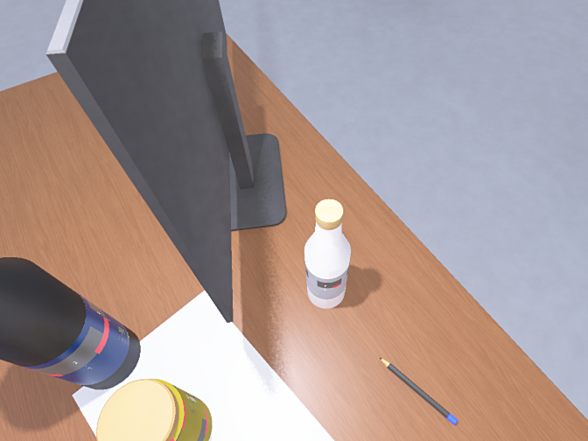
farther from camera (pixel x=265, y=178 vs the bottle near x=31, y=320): Pixel x=265, y=178.
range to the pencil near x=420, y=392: 51.6 cm.
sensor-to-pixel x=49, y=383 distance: 56.7 cm.
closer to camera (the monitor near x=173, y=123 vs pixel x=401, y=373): The monitor near x=173, y=123.
